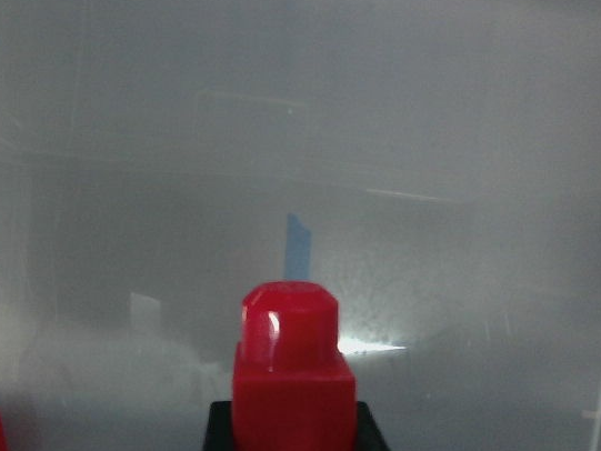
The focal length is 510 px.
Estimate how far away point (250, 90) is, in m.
0.195
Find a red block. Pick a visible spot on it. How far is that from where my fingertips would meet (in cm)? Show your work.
Where the fingertips would meet: pixel (293, 427), depth ≈ 16.0 cm
Red block: pixel (293, 410), depth ≈ 13.6 cm
Ahead = object depth - fingertip depth = 13.6 - 16.0 = -2.4 cm
Right of the fingertips ≈ -0.2 cm
Down from the fingertips ≈ -1.3 cm
Straight-line distance = sqrt(ahead^2 + right^2 + down^2) = sqrt((-2.4)^2 + (-0.2)^2 + (-1.3)^2) = 2.7 cm
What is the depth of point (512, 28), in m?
0.201
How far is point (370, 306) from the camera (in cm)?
20.7
